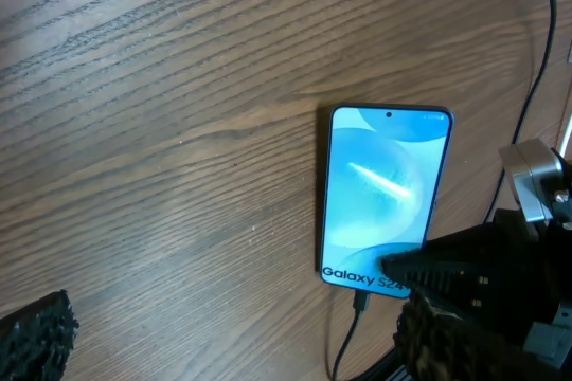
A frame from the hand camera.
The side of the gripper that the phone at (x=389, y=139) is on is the right.
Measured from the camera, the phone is 23 centimetres away.
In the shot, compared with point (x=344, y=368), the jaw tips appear higher.
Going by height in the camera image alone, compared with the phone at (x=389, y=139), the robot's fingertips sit lower.
